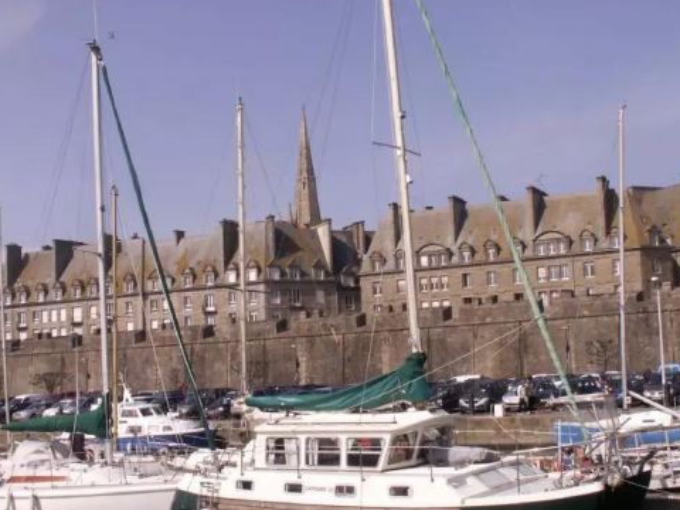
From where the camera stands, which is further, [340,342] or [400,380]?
[340,342]

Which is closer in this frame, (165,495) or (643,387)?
(165,495)

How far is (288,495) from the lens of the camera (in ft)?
65.1

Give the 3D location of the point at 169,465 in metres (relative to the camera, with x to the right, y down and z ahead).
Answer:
(-4.08, 5.02, 25.67)

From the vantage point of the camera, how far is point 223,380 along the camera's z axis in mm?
70835

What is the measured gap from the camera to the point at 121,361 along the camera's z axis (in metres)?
74.5

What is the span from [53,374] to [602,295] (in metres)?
40.1

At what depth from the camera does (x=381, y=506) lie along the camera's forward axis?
62.2 feet

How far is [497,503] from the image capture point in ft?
59.7

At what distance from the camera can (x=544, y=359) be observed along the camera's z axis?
6056cm

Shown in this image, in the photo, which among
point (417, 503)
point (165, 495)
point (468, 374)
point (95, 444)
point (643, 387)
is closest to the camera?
point (417, 503)

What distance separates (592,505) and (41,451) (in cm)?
1582

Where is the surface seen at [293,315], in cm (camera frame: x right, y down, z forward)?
(-332, 435, 7773)

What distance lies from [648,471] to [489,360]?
137ft

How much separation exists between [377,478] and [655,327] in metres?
41.9

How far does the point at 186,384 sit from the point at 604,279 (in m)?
29.8

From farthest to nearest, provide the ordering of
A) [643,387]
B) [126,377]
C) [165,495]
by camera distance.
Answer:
[126,377] > [643,387] > [165,495]

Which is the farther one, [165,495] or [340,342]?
[340,342]

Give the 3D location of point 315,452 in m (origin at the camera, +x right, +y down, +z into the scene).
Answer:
(-0.47, 3.72, 20.19)

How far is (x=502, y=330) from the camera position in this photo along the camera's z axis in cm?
6237

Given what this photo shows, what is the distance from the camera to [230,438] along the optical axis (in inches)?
1531

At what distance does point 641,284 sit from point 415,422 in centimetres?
5801

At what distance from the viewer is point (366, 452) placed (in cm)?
1962
